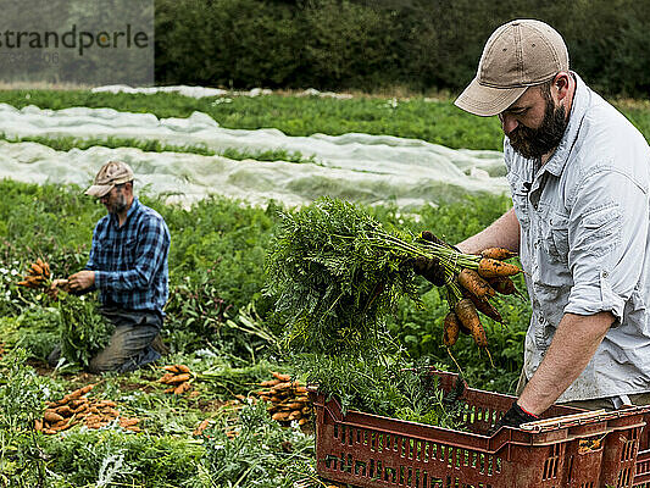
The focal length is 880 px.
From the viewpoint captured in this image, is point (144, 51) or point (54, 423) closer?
point (54, 423)

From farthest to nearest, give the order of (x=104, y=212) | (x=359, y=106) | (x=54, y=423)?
(x=359, y=106), (x=104, y=212), (x=54, y=423)

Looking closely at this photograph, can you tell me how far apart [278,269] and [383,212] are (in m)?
5.74

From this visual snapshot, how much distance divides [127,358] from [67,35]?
40.1m

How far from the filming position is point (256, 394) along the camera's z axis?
17.3 ft

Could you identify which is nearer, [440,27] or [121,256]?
[121,256]

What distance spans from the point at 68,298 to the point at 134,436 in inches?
78.8

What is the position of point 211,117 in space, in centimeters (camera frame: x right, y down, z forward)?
(-224, -250, 1736)

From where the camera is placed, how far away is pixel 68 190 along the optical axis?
1036 centimetres

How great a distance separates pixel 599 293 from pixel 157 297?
4202mm

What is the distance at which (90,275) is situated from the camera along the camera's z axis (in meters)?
5.87

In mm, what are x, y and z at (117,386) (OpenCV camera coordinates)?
(-1328, 910, 5631)

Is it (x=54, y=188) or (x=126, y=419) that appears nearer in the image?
(x=126, y=419)

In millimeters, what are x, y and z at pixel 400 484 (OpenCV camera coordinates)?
(227, 723, 2628)

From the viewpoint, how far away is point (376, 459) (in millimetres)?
2658

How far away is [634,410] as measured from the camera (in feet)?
8.33

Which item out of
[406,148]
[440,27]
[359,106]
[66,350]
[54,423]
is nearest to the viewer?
[54,423]

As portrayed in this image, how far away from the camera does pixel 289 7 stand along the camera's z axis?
125 feet

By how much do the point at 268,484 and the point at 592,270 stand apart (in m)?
1.68

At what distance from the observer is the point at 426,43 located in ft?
112

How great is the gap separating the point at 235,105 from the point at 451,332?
667 inches

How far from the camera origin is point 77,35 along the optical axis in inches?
1646

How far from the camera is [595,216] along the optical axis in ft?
8.11
